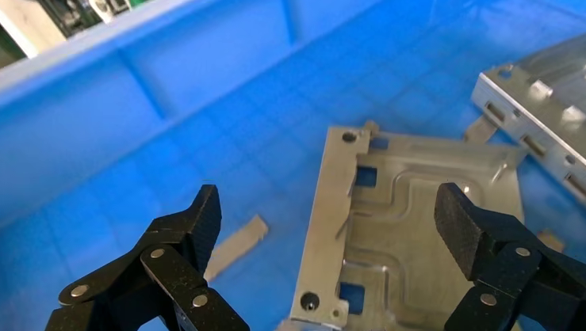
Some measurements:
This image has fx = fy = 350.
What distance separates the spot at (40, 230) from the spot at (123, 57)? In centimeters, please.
12.4 centimeters
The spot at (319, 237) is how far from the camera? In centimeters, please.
18.6 centimeters
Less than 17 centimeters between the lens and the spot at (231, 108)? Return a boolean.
false
